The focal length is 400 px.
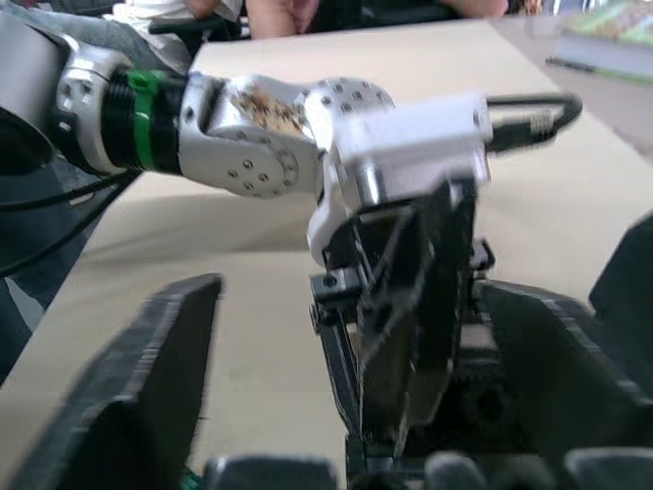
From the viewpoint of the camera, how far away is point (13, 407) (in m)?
0.179

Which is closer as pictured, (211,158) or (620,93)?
(211,158)

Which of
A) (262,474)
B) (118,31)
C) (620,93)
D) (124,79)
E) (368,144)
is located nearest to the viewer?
(262,474)

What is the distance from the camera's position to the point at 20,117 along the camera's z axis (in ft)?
0.604

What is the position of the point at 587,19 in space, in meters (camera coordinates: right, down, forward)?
(0.278, -0.245, 0.425)

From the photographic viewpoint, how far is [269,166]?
0.211m

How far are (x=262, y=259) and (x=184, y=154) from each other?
7.4 centimetres

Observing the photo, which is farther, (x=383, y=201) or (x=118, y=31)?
(x=118, y=31)

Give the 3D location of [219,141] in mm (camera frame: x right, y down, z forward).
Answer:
(-55, -53, 201)

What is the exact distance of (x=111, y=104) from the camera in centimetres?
19.4

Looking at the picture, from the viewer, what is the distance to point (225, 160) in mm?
209

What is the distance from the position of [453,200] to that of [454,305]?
0.020 metres

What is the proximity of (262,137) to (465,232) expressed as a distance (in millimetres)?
156

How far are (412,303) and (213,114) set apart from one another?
0.170 meters

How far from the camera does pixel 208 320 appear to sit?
3.61 inches

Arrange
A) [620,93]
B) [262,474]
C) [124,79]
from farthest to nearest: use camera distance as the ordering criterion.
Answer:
[620,93], [124,79], [262,474]

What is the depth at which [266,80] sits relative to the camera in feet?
0.698

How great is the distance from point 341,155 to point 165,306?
67 mm

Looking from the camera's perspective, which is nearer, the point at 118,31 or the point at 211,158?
the point at 211,158

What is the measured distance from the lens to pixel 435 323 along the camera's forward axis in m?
0.074

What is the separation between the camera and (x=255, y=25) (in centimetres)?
117.1

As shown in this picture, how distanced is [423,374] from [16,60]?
228mm

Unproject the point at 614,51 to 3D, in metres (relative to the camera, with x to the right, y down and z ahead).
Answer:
(0.278, -0.191, 0.385)
